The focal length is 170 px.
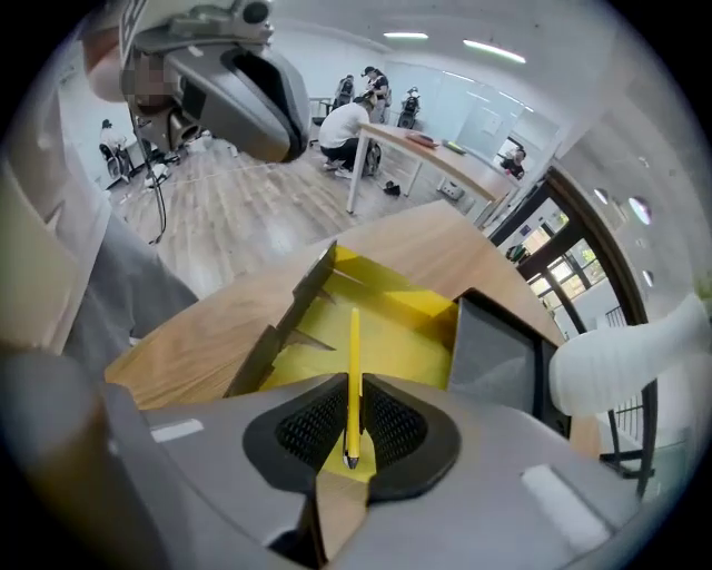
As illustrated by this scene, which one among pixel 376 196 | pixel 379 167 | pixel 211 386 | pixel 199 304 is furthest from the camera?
pixel 379 167

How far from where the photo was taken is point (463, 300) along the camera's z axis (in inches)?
6.58

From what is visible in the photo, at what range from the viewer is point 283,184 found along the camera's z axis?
153.4 centimetres

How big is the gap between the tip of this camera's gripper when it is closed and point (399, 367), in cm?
10.6

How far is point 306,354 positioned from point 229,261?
3.856 feet

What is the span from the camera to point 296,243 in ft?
3.839

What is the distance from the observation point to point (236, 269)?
971mm

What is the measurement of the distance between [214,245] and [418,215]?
1.384 m

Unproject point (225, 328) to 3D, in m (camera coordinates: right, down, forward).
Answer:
(-0.155, 0.049, 0.168)

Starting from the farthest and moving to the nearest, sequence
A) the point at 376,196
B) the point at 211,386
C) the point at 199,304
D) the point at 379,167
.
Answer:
the point at 379,167 > the point at 376,196 > the point at 199,304 > the point at 211,386

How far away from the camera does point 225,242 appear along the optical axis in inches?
41.44

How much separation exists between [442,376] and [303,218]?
1432mm

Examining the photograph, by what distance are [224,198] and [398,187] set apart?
74.03 inches

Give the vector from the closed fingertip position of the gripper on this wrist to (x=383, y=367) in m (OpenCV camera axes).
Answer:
(0.039, 0.039, 0.076)

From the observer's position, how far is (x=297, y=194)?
147.7 centimetres

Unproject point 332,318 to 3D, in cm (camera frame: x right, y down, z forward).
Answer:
(-2.9, 3.8, 20.1)

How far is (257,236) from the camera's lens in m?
1.133

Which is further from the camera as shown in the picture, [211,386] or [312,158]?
[312,158]

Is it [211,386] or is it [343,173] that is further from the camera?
[343,173]

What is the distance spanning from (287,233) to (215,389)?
124.6cm

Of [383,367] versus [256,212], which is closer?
[383,367]

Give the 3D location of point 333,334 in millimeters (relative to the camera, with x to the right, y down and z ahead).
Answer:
(-26, 54, 192)

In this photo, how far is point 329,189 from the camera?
1610 mm

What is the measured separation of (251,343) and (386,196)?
199.2cm

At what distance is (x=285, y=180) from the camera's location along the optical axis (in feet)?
5.164

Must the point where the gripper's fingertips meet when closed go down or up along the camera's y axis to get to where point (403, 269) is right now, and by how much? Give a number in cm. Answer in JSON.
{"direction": "up", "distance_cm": 8.2}

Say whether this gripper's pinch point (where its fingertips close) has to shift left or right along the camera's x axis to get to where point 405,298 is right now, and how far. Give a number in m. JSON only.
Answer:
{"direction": "right", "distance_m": 0.073}
